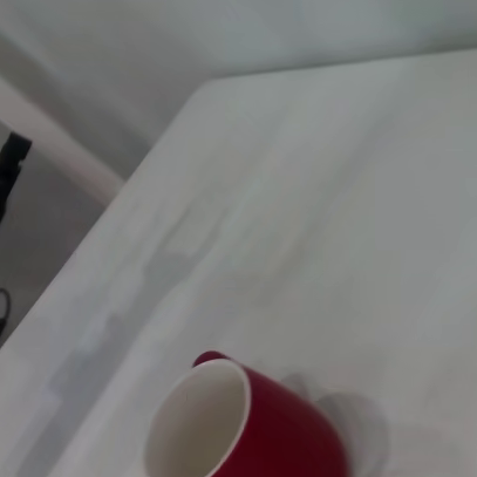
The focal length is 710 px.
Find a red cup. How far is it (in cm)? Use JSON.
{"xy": [245, 447], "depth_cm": 33.2}
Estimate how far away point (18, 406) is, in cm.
71.1
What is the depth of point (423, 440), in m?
0.364
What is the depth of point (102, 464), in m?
0.549
